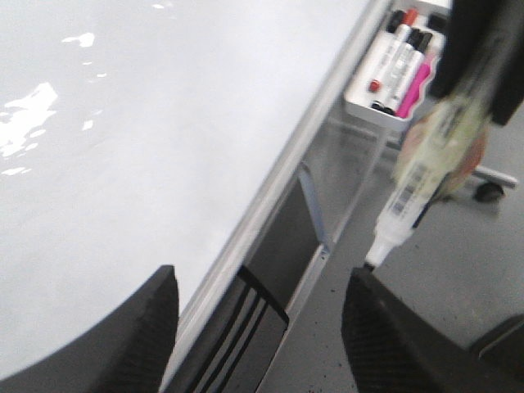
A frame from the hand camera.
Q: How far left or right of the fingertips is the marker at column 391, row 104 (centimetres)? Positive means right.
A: 16.5
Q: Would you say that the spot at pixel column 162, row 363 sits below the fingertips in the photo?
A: yes
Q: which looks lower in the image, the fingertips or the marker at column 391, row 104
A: the fingertips
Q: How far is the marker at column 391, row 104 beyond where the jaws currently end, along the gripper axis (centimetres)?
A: 40.2
